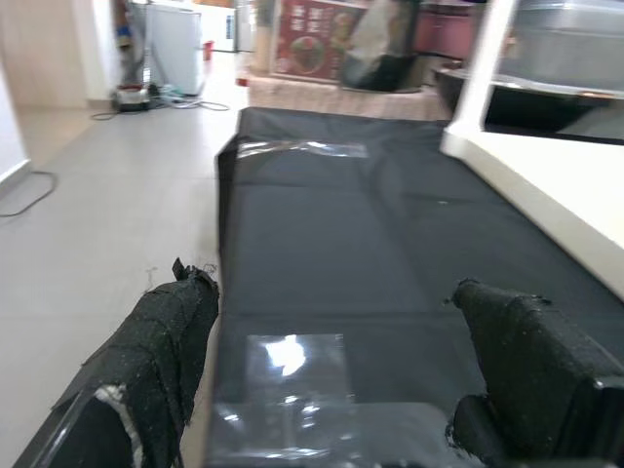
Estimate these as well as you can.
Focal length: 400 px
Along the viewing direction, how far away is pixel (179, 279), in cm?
9.9

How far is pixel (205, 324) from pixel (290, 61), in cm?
107.6

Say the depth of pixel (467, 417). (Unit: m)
0.088

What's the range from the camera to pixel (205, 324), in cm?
9.3

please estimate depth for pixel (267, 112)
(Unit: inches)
28.8

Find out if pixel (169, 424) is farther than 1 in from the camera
yep

